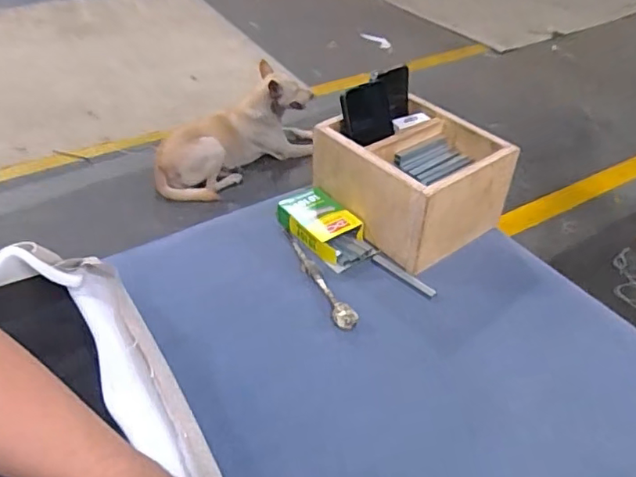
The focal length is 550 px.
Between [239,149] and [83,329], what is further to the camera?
[239,149]

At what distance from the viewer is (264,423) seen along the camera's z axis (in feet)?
1.880

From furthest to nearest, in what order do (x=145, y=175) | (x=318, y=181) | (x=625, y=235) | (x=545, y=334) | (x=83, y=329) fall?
(x=145, y=175)
(x=625, y=235)
(x=318, y=181)
(x=545, y=334)
(x=83, y=329)

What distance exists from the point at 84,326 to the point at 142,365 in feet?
0.284

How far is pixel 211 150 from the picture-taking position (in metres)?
2.179

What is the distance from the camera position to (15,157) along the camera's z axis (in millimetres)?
2340

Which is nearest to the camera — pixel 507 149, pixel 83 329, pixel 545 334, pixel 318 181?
pixel 83 329

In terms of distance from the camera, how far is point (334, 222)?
0.780 metres

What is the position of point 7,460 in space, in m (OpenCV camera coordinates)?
(-0.203, 0.145, 0.362)

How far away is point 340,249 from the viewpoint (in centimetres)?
76.0

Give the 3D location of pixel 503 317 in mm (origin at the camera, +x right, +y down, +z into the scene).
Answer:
(233, 100, 694)

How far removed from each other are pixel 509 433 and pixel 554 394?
8.1cm

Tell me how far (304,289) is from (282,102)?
161.9 cm

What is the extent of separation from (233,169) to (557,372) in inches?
73.02

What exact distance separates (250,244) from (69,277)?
0.247 metres

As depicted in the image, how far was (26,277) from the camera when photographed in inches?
25.09

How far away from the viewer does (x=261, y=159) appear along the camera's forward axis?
2426mm

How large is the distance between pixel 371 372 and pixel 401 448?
0.093 metres

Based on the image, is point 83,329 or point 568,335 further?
point 568,335

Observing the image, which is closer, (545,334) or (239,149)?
(545,334)

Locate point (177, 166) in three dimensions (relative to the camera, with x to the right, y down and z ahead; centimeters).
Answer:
(-55.7, -28.6, 218.9)

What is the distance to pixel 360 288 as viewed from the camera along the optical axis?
2.399 feet

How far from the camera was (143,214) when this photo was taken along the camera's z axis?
216.8cm
